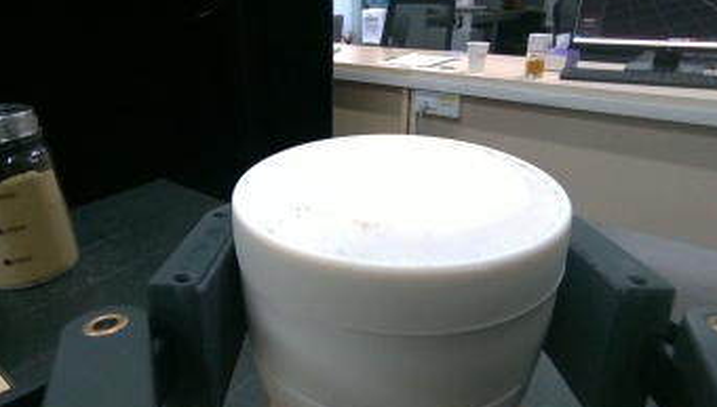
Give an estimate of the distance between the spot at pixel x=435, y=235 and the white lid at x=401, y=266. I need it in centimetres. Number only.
1.0
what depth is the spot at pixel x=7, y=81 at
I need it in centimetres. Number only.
98.2
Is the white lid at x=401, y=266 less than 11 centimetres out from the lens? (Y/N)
Y
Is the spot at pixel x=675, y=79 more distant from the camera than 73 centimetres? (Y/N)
Y
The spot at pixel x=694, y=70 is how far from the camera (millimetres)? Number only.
1410
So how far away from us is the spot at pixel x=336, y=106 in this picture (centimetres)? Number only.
176.8
